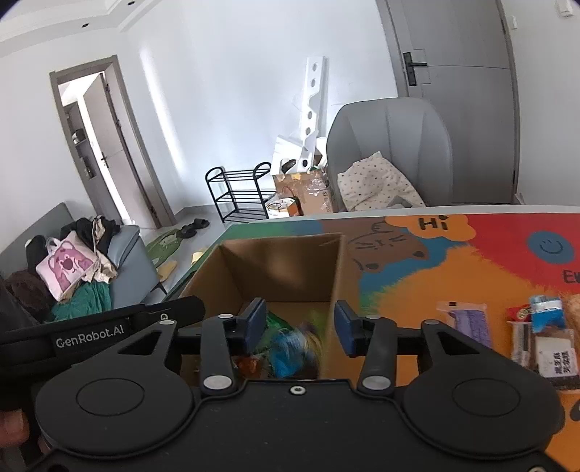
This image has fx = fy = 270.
**Question:** the camera and the box @ (276,269) more than 0.2 m apart?
(A) No (B) Yes
**Answer:** B

**Question:** the camera and the surface at (321,28) more than 3 m apart?
(A) Yes (B) No
**Answer:** B

**Question:** the camera and the surface at (208,70) more than 1 m apart?
(A) No (B) Yes
**Answer:** B

**Question:** the camera and the surface at (244,70) more than 0.7 m apart?
(A) No (B) Yes
**Answer:** B

